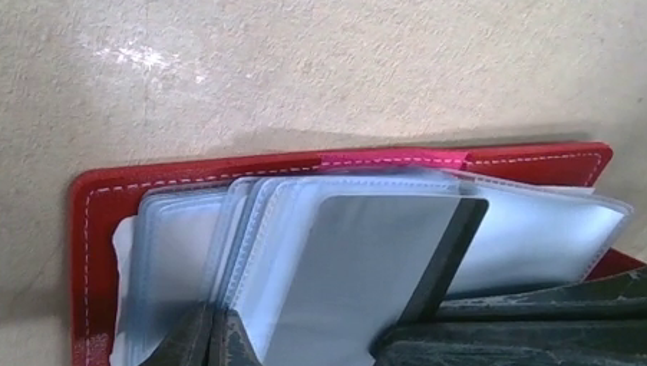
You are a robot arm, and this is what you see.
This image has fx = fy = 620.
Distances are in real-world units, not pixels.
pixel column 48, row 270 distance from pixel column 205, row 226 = 3.6 centimeters
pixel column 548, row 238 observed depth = 20.1 centimeters
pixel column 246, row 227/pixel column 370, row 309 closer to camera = Pixel column 246, row 227
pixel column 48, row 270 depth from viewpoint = 12.6 centimeters
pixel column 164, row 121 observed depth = 12.1 centimeters
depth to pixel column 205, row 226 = 13.5 centimeters
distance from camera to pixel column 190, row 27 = 11.3 centimeters
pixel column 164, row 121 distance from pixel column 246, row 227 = 3.2 centimeters
